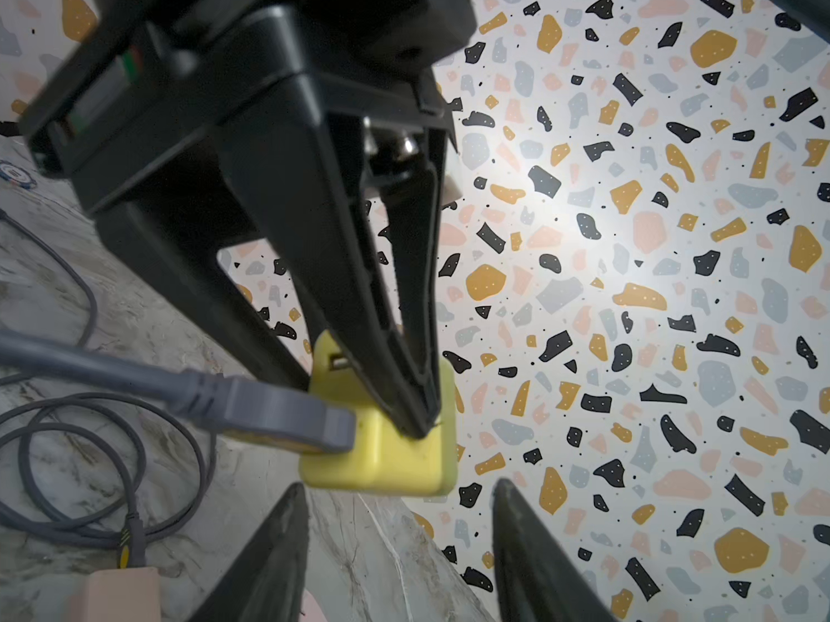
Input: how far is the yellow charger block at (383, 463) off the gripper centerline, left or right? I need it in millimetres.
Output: My estimate is 5mm left.
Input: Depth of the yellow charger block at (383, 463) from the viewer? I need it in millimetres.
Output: 85mm or so.
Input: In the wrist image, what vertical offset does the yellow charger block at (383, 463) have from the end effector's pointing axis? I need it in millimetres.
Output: Looks like 16mm up.
